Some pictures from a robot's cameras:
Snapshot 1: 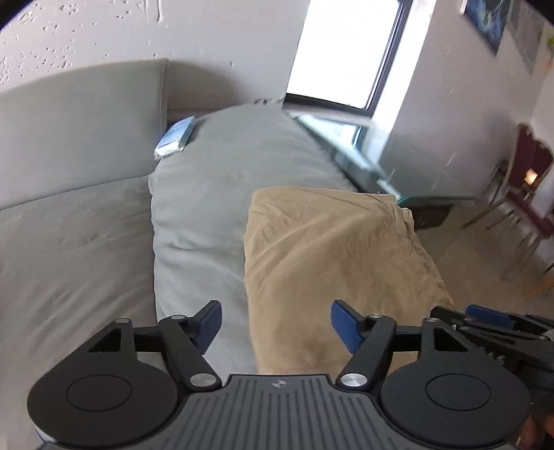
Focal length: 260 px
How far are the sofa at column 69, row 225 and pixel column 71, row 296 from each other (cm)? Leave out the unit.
14.8
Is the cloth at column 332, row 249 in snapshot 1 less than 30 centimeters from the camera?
yes
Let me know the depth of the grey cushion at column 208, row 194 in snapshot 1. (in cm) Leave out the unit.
34.1
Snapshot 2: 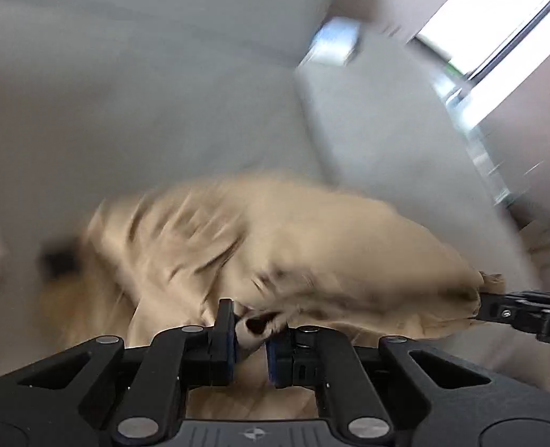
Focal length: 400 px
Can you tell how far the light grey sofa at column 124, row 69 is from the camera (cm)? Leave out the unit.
40.3
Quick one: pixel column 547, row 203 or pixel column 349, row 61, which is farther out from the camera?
pixel column 547, row 203
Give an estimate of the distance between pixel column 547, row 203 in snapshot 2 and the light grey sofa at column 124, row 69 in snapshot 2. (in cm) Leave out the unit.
219.1
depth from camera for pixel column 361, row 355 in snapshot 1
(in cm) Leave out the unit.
7.2
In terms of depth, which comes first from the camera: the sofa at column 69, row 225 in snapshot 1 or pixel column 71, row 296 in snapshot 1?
pixel column 71, row 296 in snapshot 1
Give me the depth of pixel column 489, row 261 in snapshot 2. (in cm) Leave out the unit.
40.0
